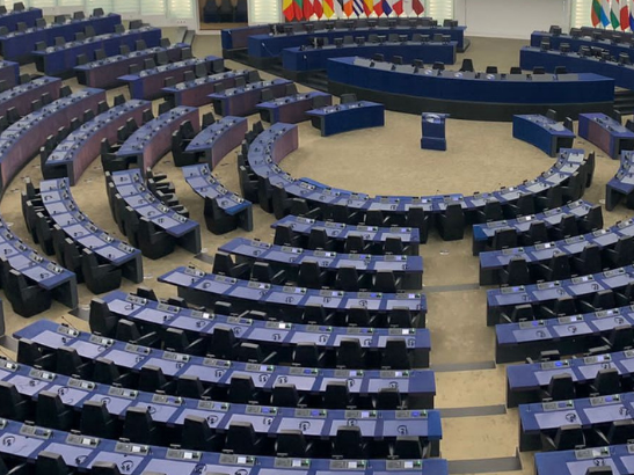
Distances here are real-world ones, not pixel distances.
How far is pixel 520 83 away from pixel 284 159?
7395mm

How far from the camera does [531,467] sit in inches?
672

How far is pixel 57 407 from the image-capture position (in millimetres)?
16970

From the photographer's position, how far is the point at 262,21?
4364cm

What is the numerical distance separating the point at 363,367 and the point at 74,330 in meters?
4.62

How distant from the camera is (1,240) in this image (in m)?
23.4

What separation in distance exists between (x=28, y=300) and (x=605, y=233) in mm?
11084

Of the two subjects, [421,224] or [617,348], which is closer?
[617,348]

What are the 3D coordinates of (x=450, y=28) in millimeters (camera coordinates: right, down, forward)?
(4543, -7145, 40213)

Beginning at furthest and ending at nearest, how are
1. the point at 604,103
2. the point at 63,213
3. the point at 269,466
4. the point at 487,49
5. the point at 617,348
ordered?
the point at 487,49 → the point at 604,103 → the point at 63,213 → the point at 617,348 → the point at 269,466

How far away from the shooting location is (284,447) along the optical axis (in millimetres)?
16165

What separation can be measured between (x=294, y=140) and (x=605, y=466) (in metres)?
17.9

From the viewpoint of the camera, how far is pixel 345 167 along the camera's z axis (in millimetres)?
30423

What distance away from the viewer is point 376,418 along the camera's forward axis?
16.5 meters

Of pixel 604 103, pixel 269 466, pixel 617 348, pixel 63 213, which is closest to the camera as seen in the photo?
pixel 269 466

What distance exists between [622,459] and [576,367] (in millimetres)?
2807

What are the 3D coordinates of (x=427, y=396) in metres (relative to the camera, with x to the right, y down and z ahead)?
(1.67, 2.41, 18.00)

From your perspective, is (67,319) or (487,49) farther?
(487,49)

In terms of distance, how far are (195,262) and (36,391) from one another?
7861 mm

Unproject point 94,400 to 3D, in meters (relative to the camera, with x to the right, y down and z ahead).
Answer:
(-3.08, 2.26, 17.02)

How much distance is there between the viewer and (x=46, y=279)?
22.1 m

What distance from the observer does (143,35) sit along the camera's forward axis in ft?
128

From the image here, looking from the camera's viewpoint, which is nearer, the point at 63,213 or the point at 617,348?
the point at 617,348
